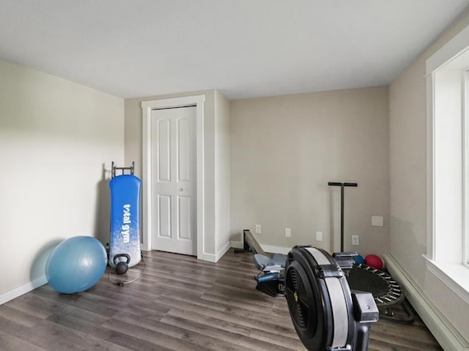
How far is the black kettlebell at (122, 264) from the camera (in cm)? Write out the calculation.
Edges: (121, 253), (121, 274)
Actual size ≈ 25.4 cm
Size in the image = 274 - 253 = 21 px
Focal length ≈ 230 px
Depth = focal length × actual size / size in the image = 230 × 25.4 / 21 = 278.2 cm
